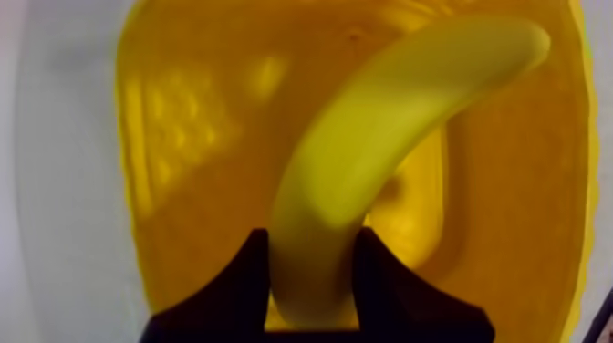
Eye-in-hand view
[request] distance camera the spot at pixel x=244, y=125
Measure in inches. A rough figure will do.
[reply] 8 in
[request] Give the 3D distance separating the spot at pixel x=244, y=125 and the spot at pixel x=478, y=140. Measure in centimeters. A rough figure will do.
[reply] 14 cm
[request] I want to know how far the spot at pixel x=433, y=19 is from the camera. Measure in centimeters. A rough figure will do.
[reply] 20 cm
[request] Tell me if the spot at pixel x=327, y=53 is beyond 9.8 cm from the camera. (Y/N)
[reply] Y
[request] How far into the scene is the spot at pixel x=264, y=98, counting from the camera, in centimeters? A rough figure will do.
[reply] 21 cm
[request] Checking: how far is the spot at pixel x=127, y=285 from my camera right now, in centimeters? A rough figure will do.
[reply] 29 cm
